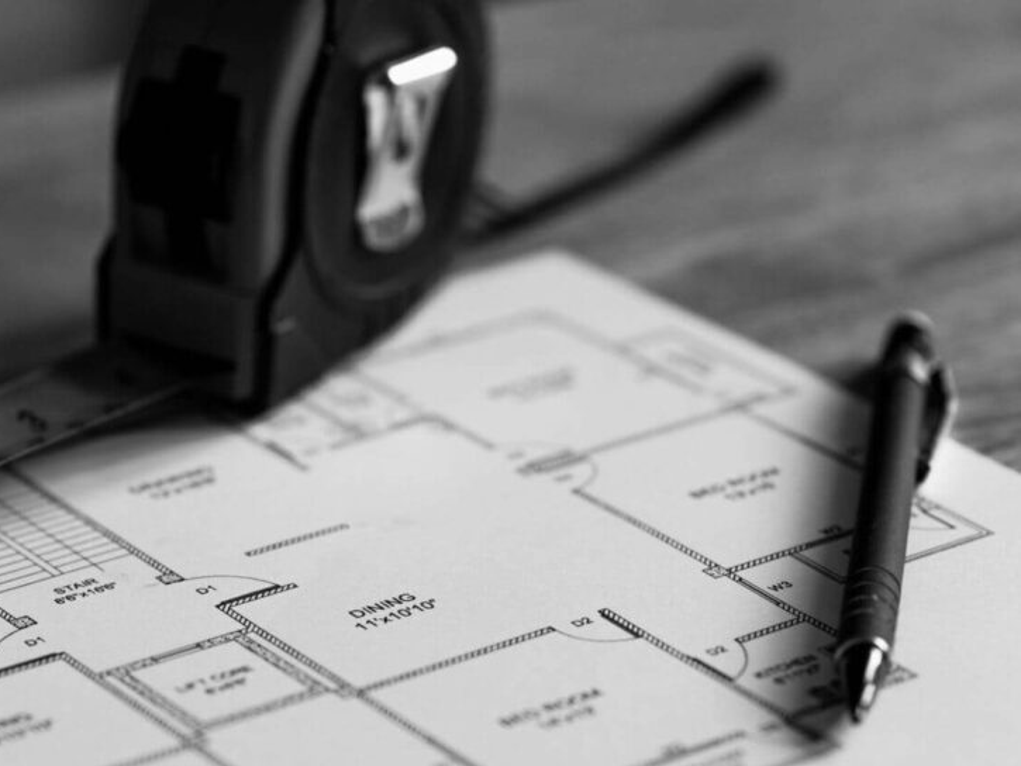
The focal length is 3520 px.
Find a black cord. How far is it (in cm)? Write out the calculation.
Position in the image: (633, 158)
Edge pixels: (461, 241), (778, 76)
Size in pixels = √((778 − 461)² + (241 − 76)²) = 357 px
Real size ≈ 10.7 cm
Depth = focal length × real size / size in pixels = 3520 × 10.7 / 357 = 105.5 cm
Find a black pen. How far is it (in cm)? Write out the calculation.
Position in the image: (889, 504)
Edge pixels: (854, 718), (923, 317)
Size in pixels = √((923 − 854)² + (718 − 317)²) = 407 px
Real size ≈ 9.6 cm
Depth = focal length × real size / size in pixels = 3520 × 9.6 / 407 = 83.0 cm
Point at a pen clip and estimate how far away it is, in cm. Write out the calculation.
Position in the image: (935, 416)
Edge pixels: (923, 483), (945, 363)
Size in pixels = √((945 − 923)² + (483 − 363)²) = 122 px
Real size ≈ 3.0 cm
Depth = focal length × real size / size in pixels = 3520 × 3.0 / 122 = 86.6 cm
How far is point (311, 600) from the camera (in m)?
0.804
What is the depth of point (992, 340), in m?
0.937
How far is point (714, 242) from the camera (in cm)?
100.6
